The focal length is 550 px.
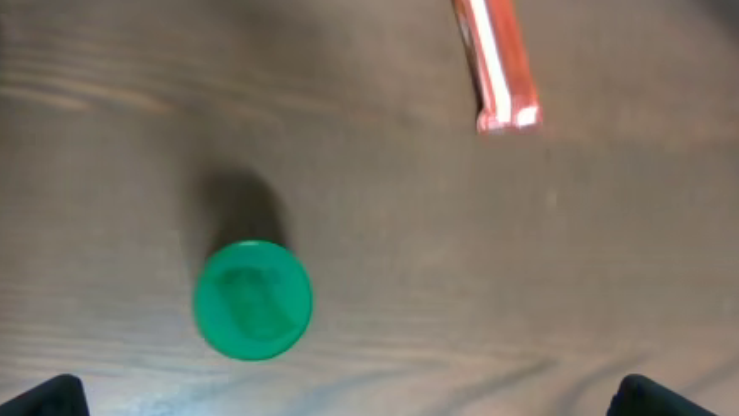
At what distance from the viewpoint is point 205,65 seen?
1.293ft

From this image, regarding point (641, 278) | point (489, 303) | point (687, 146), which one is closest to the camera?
point (489, 303)

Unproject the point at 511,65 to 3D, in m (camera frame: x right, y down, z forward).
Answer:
(0.110, -0.111, 0.433)

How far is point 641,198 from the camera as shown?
1.555 ft

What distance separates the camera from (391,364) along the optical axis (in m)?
0.395

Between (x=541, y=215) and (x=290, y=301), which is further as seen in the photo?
(x=541, y=215)

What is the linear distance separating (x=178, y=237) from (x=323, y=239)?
0.101m

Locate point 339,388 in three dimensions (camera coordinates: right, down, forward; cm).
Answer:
(-2.2, 12.6, 38.2)

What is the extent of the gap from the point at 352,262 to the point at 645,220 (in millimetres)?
256

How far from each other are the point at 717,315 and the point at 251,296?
0.403 meters

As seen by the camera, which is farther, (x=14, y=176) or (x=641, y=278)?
(x=641, y=278)

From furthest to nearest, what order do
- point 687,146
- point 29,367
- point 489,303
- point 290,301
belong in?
point 687,146
point 489,303
point 29,367
point 290,301

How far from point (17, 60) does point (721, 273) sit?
1.891ft

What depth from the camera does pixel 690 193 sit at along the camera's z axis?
1.603 ft

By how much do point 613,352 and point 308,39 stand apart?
342 millimetres

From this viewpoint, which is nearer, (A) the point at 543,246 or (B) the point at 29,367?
(B) the point at 29,367

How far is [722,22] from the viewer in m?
0.531

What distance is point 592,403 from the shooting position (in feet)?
1.413

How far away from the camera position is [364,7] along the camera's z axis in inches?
17.15

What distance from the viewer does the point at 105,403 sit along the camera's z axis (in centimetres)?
34.1

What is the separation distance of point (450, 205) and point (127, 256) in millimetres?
236

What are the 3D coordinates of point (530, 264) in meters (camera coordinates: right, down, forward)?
(0.125, 0.044, 0.437)

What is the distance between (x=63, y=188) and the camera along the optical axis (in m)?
0.355
